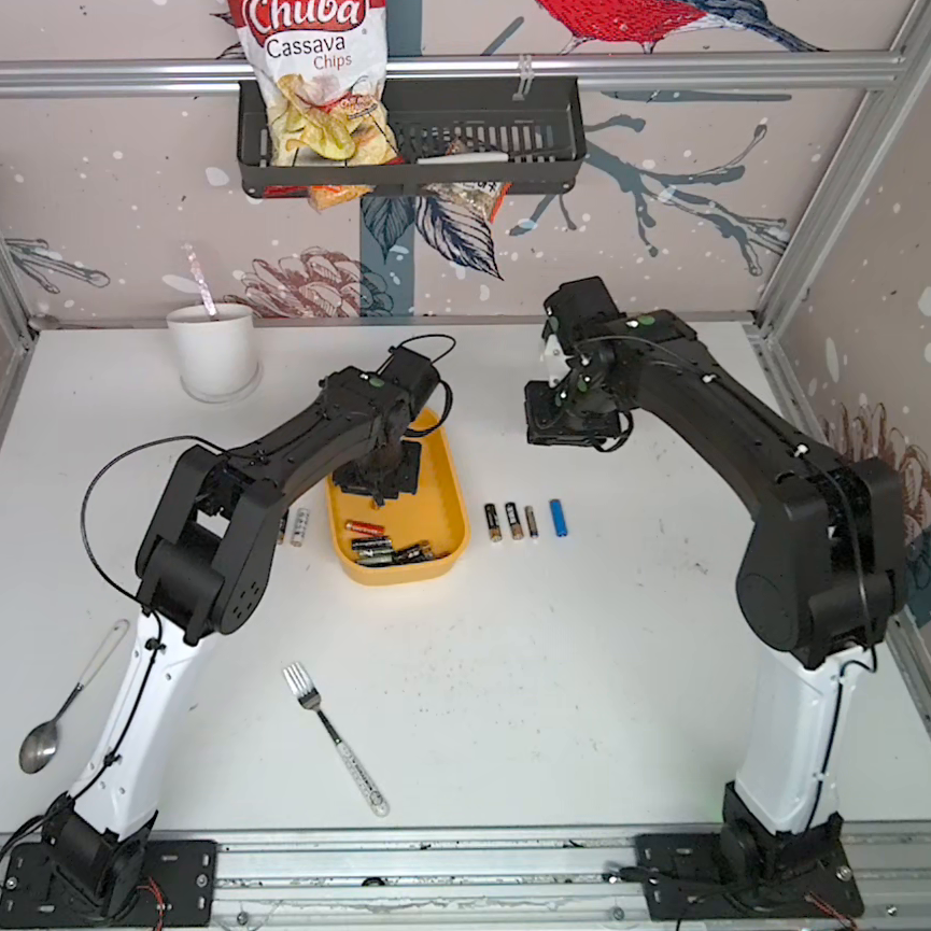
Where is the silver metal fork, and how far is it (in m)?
(297, 675), 0.875 m
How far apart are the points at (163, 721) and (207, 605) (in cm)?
11.2
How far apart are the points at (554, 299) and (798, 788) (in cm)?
46.9
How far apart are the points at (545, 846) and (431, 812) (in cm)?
11.7
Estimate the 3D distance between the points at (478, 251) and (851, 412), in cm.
57.1
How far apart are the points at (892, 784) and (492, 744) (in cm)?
40.9
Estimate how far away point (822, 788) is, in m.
0.616
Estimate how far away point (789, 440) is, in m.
0.569
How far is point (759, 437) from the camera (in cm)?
57.5
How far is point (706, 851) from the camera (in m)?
0.757
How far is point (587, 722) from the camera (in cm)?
85.4
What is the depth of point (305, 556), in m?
0.982
